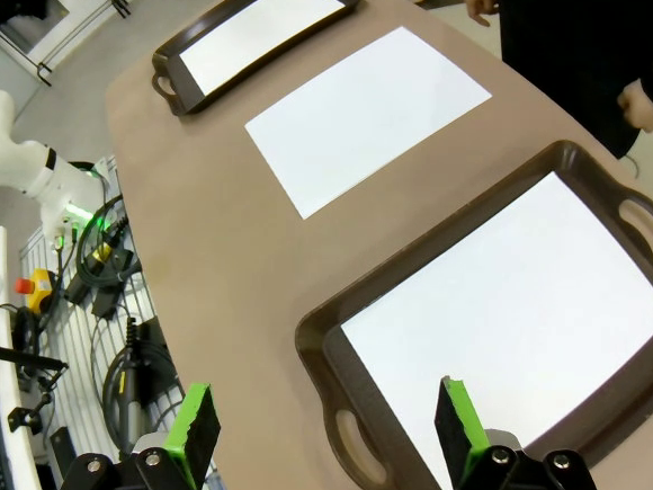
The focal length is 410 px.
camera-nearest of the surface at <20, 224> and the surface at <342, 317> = surface at <342, 317>
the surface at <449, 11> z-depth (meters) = 1.78
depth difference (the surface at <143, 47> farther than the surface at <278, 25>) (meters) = 2.08
